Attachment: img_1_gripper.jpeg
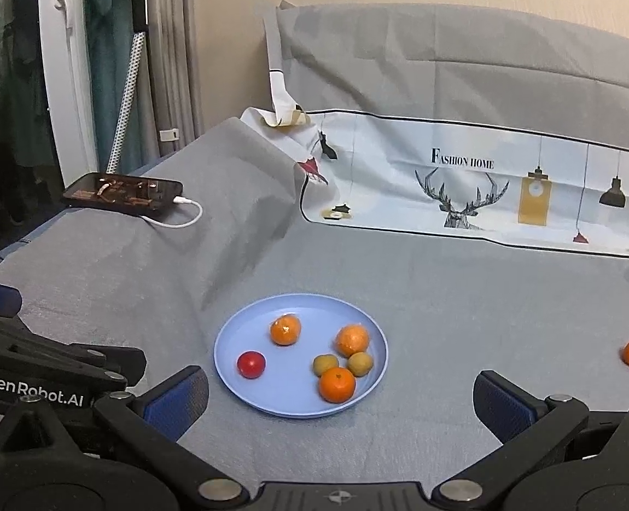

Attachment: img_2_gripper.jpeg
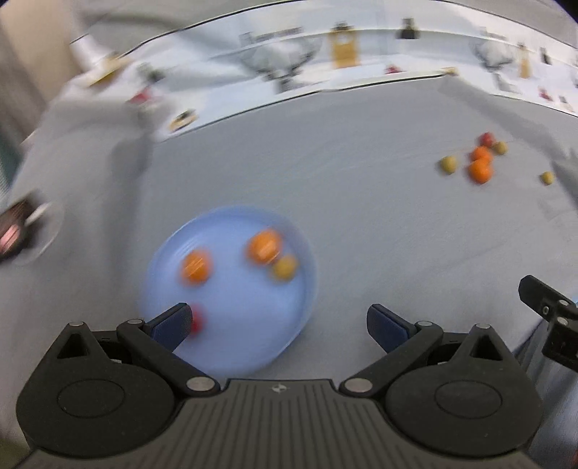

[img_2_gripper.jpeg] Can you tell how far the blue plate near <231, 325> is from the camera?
28.3 cm from the camera.
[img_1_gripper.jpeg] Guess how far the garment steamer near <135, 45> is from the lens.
Roughly 77.9 cm from the viewpoint.
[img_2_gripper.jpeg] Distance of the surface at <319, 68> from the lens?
Roughly 52.7 cm from the viewpoint.
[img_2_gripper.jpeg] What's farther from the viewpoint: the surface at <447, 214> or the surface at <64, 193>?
the surface at <447, 214>
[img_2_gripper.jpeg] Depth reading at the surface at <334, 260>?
It's about 31.5 cm away.
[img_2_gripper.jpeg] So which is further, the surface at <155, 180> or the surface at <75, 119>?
The surface at <155, 180> is deeper.
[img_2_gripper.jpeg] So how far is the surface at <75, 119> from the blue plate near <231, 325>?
roughly 38.3 cm
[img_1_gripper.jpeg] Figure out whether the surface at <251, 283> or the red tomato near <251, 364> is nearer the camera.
The closer one is the red tomato near <251, 364>.
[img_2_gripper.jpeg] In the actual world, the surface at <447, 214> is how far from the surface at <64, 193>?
Around 51.1 cm, point to point.
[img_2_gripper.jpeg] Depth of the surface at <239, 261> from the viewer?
31.9 cm, roughly.
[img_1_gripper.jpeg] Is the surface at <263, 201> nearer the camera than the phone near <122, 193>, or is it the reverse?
It looks like the phone near <122, 193> is nearer.
